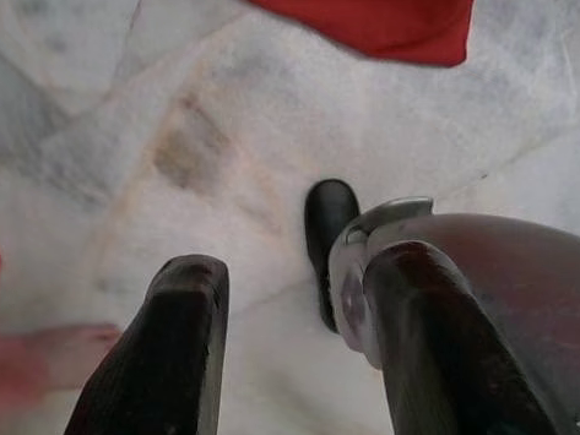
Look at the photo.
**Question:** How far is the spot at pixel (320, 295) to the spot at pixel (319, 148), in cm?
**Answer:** Somewhere around 18 cm.

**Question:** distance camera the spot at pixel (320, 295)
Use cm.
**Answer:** Around 63 cm.

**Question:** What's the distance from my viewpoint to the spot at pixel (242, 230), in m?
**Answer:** Roughly 0.62 m from the viewpoint.

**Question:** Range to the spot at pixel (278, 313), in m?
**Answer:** It's roughly 0.63 m from the lens.

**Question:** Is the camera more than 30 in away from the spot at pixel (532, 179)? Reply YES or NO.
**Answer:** NO

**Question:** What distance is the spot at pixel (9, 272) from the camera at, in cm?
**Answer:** About 62 cm from the camera.

